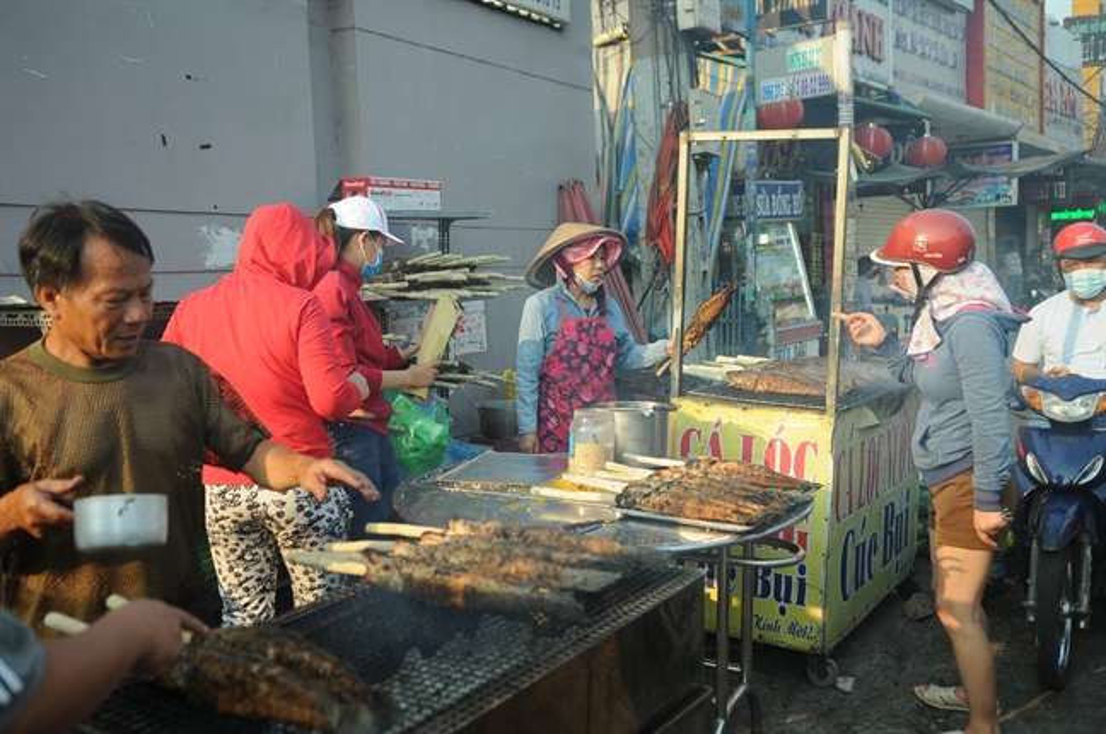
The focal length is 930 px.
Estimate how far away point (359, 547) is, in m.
2.77
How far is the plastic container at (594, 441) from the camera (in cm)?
372.1
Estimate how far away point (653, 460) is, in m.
3.83
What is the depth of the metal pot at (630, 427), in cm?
395.3
